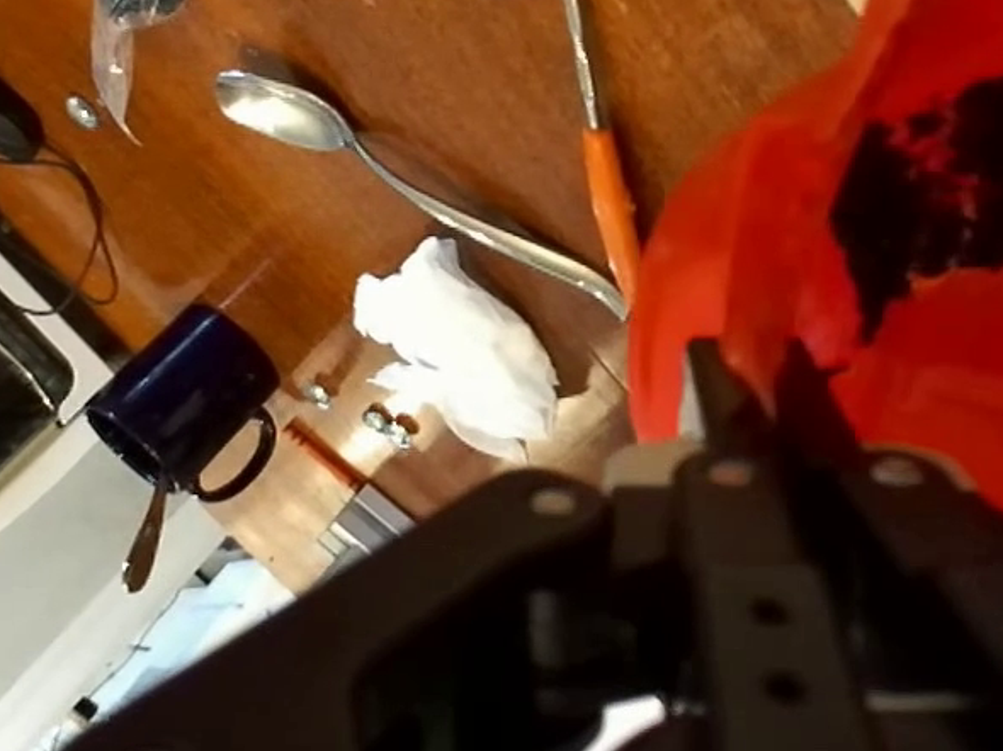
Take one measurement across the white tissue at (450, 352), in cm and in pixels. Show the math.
True size ≈ 10.7 cm
Endpoints: (384, 277), (527, 441)
Size in pixels = √((527 - 384)² + (441 - 277)²) = 218 px
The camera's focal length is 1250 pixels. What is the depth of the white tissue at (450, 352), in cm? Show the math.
Distance from the camera = focal length · true size / size in pixels = 1250 · 10.7 / 218 = 61.4 cm
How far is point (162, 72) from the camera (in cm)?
63.3
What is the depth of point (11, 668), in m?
1.833
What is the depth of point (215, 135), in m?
0.643
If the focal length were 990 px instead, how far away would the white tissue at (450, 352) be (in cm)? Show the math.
Distance from the camera = focal length · true size / size in pixels = 990 · 10.7 / 218 = 48.6 cm
